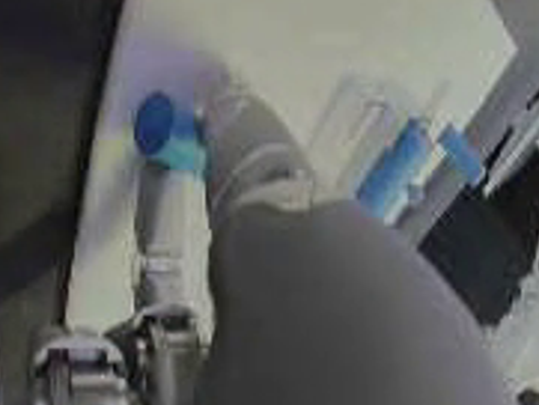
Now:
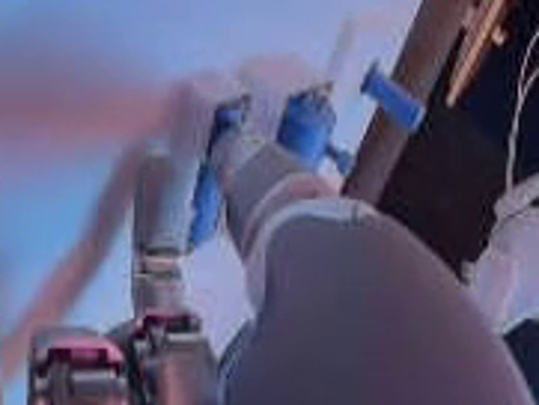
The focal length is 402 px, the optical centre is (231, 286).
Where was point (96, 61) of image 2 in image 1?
[317, 32]
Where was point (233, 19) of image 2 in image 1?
[386, 45]
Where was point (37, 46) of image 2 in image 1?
[297, 3]
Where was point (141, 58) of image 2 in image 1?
[336, 44]
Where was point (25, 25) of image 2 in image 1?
out of view
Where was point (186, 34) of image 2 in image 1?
[361, 42]
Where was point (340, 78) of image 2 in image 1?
[427, 123]
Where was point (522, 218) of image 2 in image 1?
out of view
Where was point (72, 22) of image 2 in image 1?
out of view
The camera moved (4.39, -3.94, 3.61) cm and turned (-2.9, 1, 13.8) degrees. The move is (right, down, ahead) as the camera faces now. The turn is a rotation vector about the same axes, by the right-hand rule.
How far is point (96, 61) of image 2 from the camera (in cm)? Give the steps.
Match in image 1: (317, 32)
Lens distortion: too large to triangulate
Depth by eye ~ 9.4 cm
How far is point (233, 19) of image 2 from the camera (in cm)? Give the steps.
Match in image 1: (386, 45)
Lens distortion: too large to triangulate
Depth by eye ~ 12.6 cm
